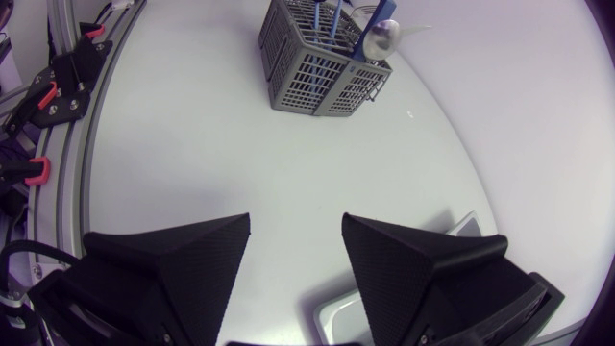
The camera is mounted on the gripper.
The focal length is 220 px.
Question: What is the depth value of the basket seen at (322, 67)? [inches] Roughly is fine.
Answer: Approx. 10 in

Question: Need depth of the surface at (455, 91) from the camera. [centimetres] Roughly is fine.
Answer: Approx. 57 cm

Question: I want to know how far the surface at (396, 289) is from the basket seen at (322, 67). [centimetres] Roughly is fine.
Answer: Approx. 25 cm

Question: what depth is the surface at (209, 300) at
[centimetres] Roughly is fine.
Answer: Approx. 7 cm

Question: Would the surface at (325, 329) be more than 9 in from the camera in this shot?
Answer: No

